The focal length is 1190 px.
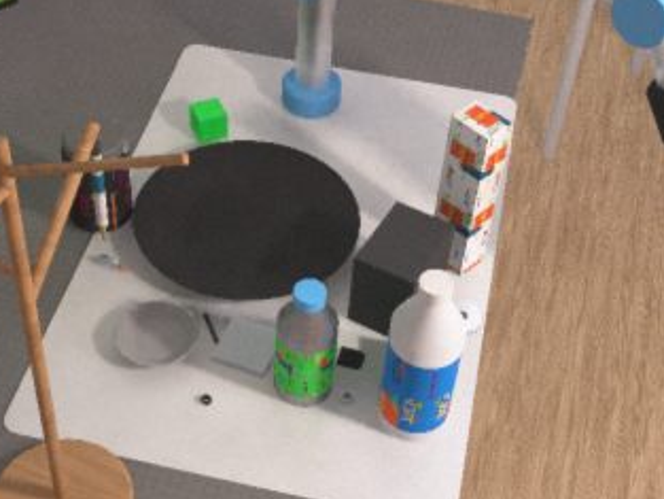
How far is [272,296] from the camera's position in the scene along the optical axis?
1223 mm

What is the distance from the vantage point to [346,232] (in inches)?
51.20

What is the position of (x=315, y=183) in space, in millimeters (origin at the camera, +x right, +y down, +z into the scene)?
(-20, -75, 1359)

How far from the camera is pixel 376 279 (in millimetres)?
1175

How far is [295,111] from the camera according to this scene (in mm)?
1452

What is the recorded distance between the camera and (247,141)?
1.389 m

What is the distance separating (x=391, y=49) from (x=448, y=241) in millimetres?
444

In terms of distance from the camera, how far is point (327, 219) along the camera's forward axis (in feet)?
4.345

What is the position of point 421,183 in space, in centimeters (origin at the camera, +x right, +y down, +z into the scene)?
(10.4, -7.7, 139.0)

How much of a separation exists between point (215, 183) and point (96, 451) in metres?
0.386

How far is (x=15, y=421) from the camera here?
112.1 cm

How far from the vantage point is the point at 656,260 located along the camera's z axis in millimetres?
2283
